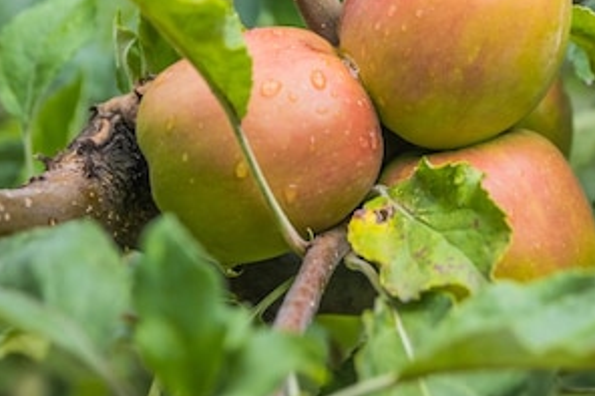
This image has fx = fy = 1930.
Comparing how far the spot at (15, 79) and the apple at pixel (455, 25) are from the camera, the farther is the spot at (15, 79).
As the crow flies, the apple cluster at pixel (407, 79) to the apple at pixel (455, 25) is 2.1 centimeters.
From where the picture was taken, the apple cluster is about 55.1 centimeters away.
